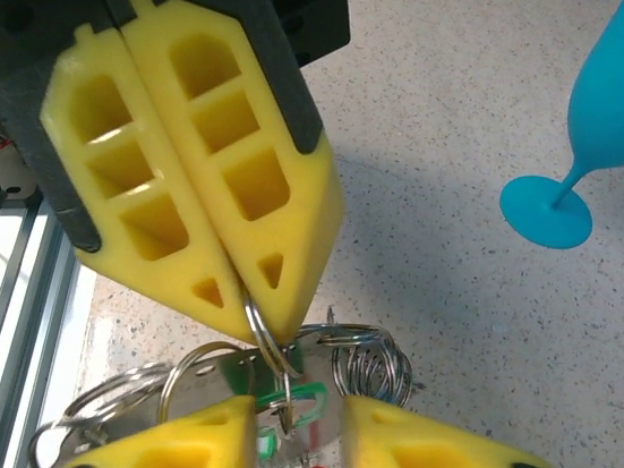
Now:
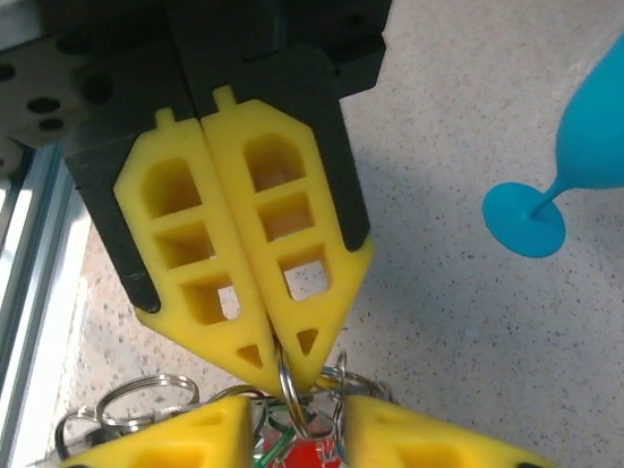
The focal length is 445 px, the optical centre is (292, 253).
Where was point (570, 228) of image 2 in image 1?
[597, 217]
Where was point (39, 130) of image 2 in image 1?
moved
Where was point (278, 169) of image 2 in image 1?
moved
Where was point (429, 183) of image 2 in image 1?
[442, 182]
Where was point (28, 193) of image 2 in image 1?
[44, 218]
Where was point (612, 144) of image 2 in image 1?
out of view
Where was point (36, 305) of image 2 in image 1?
[51, 323]
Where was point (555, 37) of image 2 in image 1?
[560, 35]
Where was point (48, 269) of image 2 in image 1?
[63, 288]
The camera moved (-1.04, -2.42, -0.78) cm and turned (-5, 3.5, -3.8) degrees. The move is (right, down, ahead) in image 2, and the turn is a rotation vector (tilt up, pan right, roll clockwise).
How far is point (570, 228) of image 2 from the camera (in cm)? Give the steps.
In image 1: (597, 217)
Lens distortion: small
With the camera's turn undone = (597, 217) rotated by (5, -3.5, 3.8) degrees = (564, 199)
Disparity in y = 199 − 228 = -29 px
Pixels from centre = 199 − 253 = -54 px
Depth = (focal length × move down − pixels from centre × move ahead) / disparity = (445 × (-2.42) − (-54) × (-0.78)) / (-29) = (-1076.9 − 42.12) / (-29) = -1119.02 / (-29) = 38.6 cm
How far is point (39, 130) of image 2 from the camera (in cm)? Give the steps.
In image 1: it moved, so can't triangulate
Estimated depth ≈ 10.0 cm
